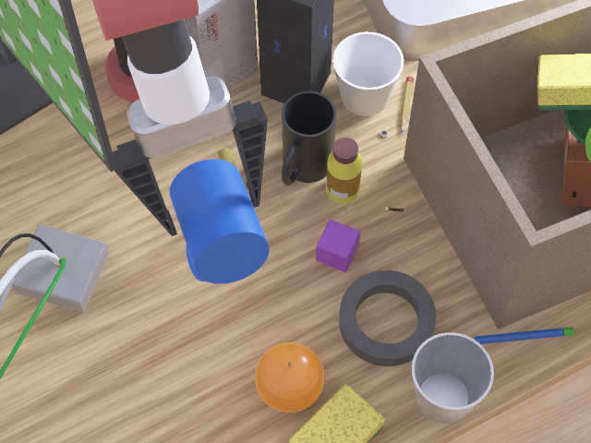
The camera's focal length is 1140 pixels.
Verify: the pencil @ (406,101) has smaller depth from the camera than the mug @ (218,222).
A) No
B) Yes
A
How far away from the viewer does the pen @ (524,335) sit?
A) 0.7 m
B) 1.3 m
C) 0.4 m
B
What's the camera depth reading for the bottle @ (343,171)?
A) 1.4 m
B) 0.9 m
A
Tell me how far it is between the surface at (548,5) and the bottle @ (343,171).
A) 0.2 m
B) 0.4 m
B
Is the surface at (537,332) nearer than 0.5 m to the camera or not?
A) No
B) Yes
A
